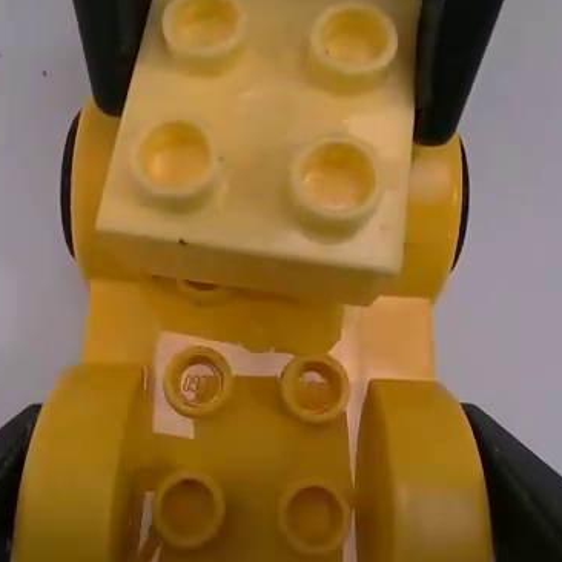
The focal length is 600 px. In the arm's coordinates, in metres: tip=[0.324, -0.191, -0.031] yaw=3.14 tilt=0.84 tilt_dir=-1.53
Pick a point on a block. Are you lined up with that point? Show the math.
Block: pixel (258, 175)
Going straight down, the gripper lands at: (244, 442)
Offset right in the image ≈ 0.005 m
Offset up in the image ≈ 0.025 m
Image right, in the arm's axes = (cos(yaw), sin(yaw)) = (cos(3.14), sin(3.14)) = (-1.000, 0.002)
Image up, in the arm's axes = (-sin(yaw), cos(yaw)) = (-0.002, -1.000)
Move = offset right * image right + offset up * image up = 0.005 * (-1.000, 0.002) + 0.025 * (-0.002, -1.000) = (-0.005, -0.025) m
Target = tip + move = (0.324, -0.191) + (-0.005, -0.025) = (0.319, -0.216) m
Length of the move = sqrt((-0.005)^2 + (-0.025)^2) = 0.025 m
Lined up (within 0.02 m)? 0.025 >= 0.02, so no
